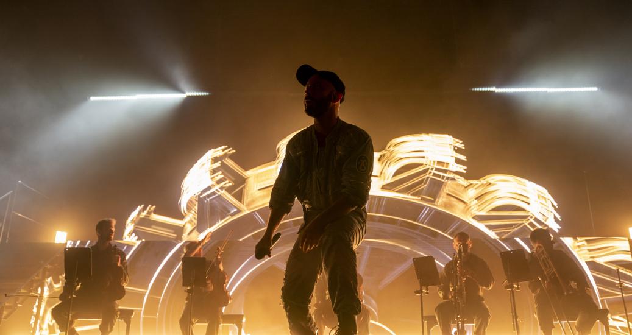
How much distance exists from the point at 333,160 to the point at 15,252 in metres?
6.32

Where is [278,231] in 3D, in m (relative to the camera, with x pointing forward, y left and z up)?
(6.64, 0.53, -0.91)

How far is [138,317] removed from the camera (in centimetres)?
604

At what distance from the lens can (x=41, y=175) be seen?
7625 mm

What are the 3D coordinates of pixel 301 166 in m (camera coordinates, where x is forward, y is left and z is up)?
(2.40, 0.07, 0.00)

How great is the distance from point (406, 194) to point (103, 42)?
532 cm

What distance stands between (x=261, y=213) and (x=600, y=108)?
18.5ft

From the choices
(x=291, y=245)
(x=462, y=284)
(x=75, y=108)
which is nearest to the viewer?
(x=462, y=284)

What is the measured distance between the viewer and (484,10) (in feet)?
23.0

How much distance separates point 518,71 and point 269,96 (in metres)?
4.01

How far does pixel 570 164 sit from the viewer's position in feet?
23.3

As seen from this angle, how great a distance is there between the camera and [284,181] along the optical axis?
243 cm

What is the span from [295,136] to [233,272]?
4.15 metres

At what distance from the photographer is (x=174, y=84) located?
7719 mm

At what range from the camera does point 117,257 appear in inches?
214

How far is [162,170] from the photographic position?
24.2 feet

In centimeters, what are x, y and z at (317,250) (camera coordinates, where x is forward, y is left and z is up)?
(220, -1, -40)

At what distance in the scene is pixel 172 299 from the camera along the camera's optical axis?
19.8 ft

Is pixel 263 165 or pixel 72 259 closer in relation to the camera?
pixel 72 259

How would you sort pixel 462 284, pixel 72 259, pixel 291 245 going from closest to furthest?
pixel 72 259
pixel 462 284
pixel 291 245

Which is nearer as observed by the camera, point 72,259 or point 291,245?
point 72,259

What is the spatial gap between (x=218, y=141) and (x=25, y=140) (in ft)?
10.7

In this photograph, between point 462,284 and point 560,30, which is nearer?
point 462,284
